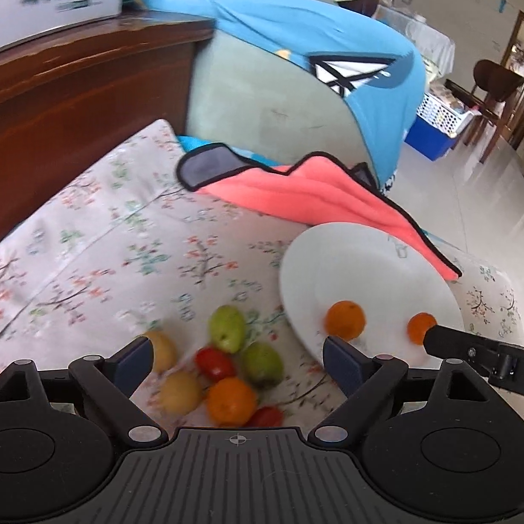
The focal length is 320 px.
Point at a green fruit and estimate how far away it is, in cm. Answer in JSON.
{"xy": [227, 322], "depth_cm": 22.5}
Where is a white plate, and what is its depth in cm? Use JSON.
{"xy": [331, 263], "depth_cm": 31.2}
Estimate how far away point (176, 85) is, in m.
0.38
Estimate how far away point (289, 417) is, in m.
0.21
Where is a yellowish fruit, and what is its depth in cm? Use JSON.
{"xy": [180, 392], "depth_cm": 18.8}
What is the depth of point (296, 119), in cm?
40.0
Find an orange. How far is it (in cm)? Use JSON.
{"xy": [230, 401], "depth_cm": 18.4}
